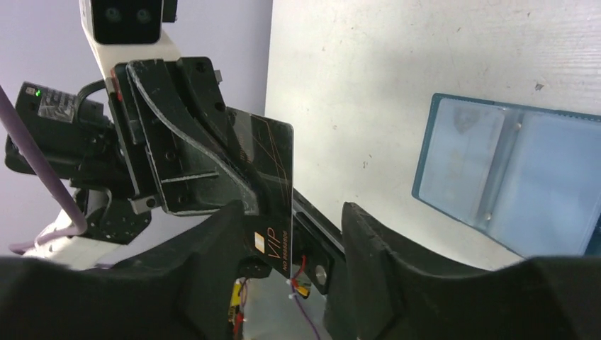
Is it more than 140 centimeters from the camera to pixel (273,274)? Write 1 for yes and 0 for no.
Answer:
0
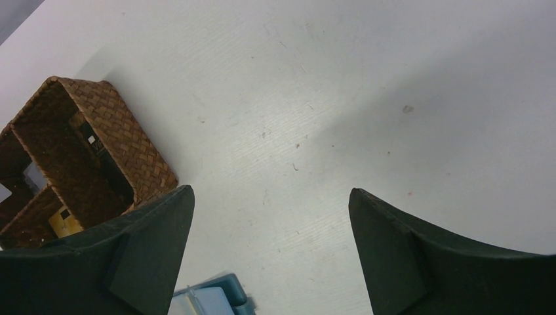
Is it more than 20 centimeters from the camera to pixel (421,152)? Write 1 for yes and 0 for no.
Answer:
1
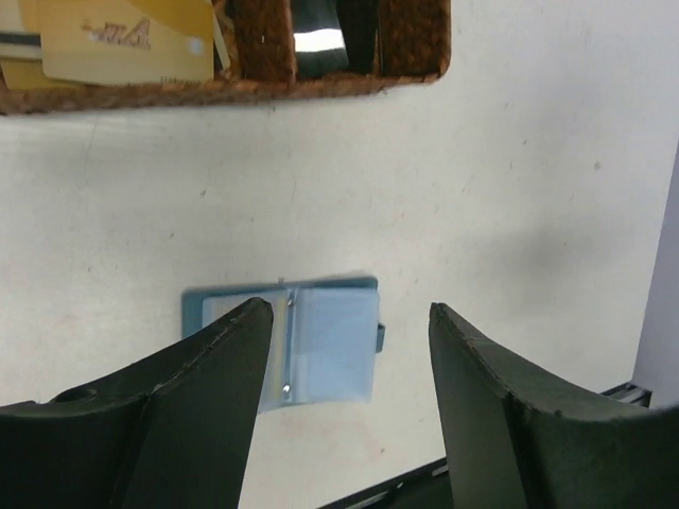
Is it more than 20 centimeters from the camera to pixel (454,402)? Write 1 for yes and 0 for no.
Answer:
0
